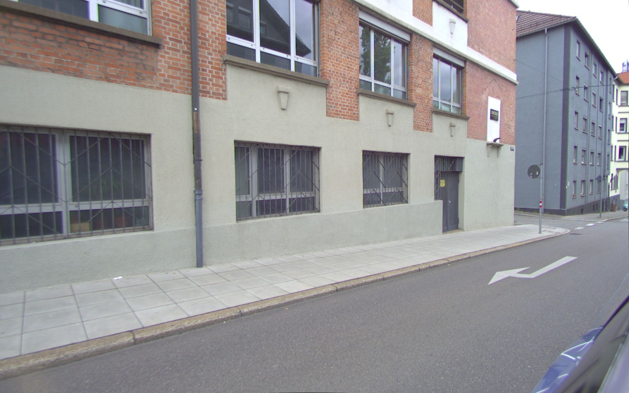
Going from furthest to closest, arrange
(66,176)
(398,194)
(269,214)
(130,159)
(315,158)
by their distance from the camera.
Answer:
(398,194), (315,158), (269,214), (130,159), (66,176)

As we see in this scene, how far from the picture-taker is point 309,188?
8122mm

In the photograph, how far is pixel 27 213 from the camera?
455 cm

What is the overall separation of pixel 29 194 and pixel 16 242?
66cm

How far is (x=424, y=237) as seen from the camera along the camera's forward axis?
10.8 m

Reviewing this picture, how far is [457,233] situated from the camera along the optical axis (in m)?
11.9

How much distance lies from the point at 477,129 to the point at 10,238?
1486 centimetres

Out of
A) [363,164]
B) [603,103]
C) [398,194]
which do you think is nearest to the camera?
[363,164]

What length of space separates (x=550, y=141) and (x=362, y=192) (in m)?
23.2

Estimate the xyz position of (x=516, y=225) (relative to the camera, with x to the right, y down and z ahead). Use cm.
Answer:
(1032, 156, 1630)

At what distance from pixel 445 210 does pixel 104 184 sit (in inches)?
443

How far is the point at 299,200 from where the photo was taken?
786 cm

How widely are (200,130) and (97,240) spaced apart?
2.36 meters

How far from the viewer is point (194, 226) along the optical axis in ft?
19.5

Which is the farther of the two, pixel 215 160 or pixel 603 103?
pixel 603 103

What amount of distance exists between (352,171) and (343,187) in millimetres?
531

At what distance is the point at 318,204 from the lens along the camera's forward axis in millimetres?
8180

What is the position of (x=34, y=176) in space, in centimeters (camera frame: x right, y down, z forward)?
(-395, -23, 465)

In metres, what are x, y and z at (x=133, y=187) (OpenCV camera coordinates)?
(-2.97, -0.08, 5.45)

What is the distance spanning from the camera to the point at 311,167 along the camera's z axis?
26.7 feet

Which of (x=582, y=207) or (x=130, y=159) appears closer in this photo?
(x=130, y=159)

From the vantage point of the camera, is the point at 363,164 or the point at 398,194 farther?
the point at 398,194

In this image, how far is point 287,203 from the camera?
24.6 feet
